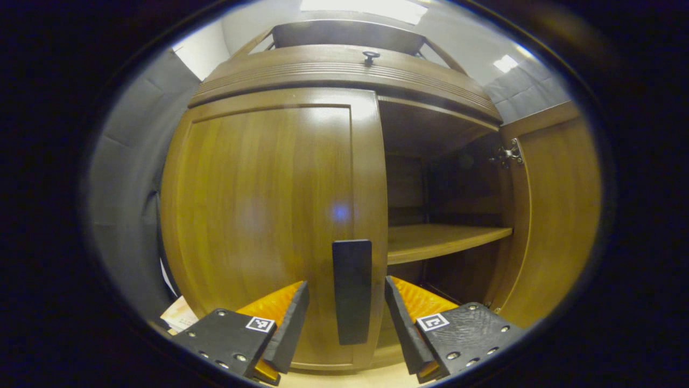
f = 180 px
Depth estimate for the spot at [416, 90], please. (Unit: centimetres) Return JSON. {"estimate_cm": 19.2}
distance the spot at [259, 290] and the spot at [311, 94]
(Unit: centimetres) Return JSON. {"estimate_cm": 26.4}
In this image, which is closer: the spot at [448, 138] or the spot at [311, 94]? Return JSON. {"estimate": "spot at [311, 94]"}
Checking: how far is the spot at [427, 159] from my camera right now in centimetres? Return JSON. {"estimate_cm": 51.1}
